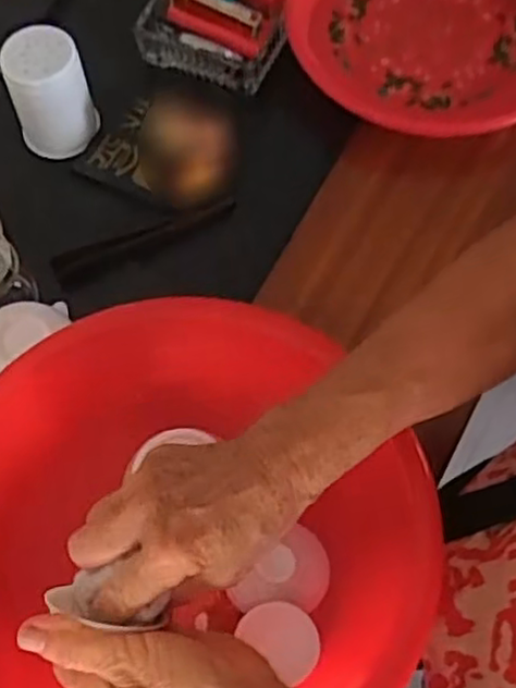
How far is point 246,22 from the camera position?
2.288 ft

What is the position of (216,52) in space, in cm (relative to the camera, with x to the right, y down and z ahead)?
(-3.8, -24.3, 69.9)

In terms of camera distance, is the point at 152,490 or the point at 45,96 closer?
the point at 152,490

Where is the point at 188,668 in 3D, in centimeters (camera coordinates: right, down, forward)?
(-3.1, 14.6, 32.0)

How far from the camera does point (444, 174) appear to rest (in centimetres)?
66.8

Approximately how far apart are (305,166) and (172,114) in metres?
0.122

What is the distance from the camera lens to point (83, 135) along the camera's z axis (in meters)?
0.682

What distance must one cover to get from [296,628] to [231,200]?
350 millimetres

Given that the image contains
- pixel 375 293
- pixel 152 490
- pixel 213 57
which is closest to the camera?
pixel 152 490

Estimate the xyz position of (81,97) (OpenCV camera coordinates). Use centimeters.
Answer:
(-14.6, -19.6, 65.5)

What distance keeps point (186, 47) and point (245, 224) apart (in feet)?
0.559

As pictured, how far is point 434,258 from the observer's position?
64.0 cm

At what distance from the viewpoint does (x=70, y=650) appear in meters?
0.332

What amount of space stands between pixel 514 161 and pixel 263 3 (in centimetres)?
25.6

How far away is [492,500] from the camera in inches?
17.53

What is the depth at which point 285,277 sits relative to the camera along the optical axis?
0.622 m

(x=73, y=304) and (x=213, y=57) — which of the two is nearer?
(x=73, y=304)

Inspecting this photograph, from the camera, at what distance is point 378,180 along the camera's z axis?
0.664 m

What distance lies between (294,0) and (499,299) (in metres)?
0.460

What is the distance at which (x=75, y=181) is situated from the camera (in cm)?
66.2

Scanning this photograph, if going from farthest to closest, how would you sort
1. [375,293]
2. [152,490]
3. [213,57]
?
[213,57]
[375,293]
[152,490]

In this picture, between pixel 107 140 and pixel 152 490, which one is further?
pixel 107 140

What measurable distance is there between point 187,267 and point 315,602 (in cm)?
30.2
